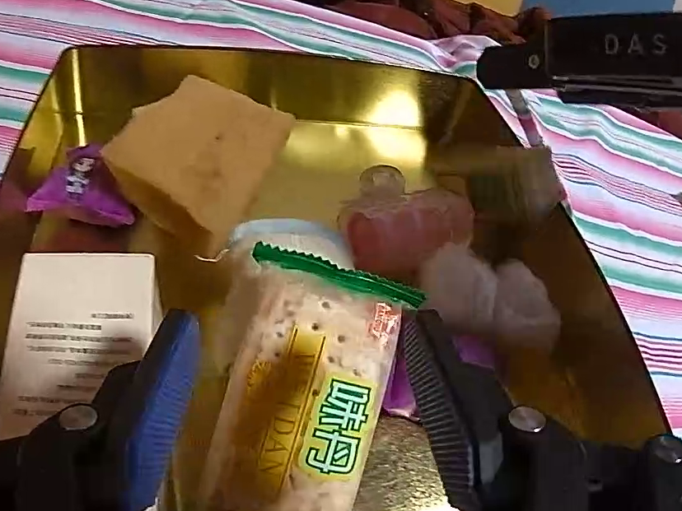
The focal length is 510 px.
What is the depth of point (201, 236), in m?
0.20
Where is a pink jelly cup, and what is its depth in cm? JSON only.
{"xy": [408, 228], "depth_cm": 23.6}
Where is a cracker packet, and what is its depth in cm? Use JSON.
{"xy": [303, 417], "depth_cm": 13.9}
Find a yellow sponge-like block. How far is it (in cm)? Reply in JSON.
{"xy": [196, 170], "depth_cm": 20.1}
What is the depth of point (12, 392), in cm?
11.8
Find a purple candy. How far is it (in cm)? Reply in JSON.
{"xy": [77, 186], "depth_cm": 21.7}
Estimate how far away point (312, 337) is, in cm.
15.2
